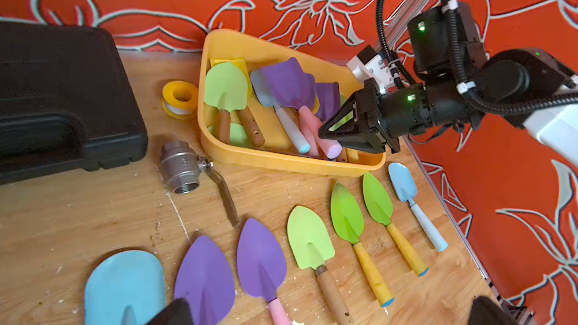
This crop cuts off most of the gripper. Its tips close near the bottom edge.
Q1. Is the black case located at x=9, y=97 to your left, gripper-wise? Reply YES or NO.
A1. YES

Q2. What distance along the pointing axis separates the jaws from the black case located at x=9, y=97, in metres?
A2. 0.238 m

